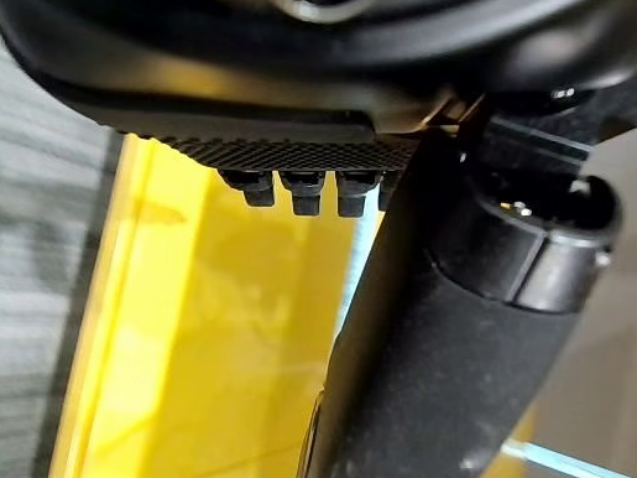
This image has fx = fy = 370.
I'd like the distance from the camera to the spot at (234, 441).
631 millimetres
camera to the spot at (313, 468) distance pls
82 millimetres
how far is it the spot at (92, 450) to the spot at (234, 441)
227 millimetres
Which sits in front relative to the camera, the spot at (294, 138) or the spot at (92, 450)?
the spot at (294, 138)
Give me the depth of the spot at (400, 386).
65 millimetres
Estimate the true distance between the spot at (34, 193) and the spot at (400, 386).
648 millimetres
